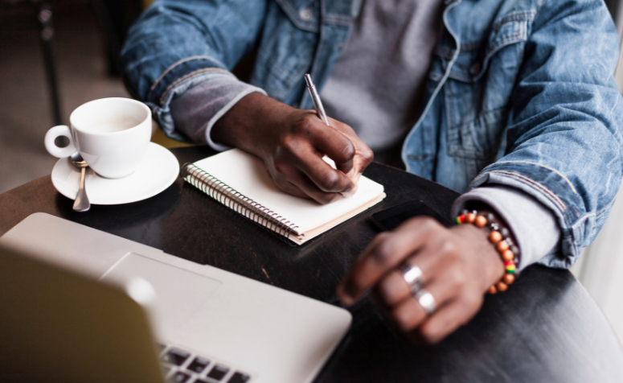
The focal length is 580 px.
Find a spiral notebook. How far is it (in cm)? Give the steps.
Location: (270, 200)
Edges: (182, 173), (373, 205)
Apparent size = √((373 − 182)² + (205 − 173)²) = 194 px
True size ≈ 21.1 cm
Depth = focal length × true size / apparent size = 580 × 21.1 / 194 = 63.1 cm
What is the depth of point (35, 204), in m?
0.62
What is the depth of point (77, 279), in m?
0.35
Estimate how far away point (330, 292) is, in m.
0.53
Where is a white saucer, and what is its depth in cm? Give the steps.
Location: (121, 187)
Edges: (54, 186), (178, 171)
Apparent size = √((178 − 54)² + (186 − 171)²) = 125 px
True size ≈ 13.9 cm
Depth = focal length × true size / apparent size = 580 × 13.9 / 125 = 64.5 cm
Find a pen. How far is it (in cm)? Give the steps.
Location: (322, 117)
Edges: (306, 75), (353, 194)
Apparent size = √((353 − 306)² + (194 − 75)²) = 128 px
True size ≈ 14.3 cm
Depth = focal length × true size / apparent size = 580 × 14.3 / 128 = 64.8 cm
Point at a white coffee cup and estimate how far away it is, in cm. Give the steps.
Location: (106, 135)
Edges: (45, 142), (150, 130)
Apparent size = √((150 − 45)² + (142 − 130)²) = 106 px
True size ≈ 11.6 cm
Depth = focal length × true size / apparent size = 580 × 11.6 / 106 = 63.5 cm
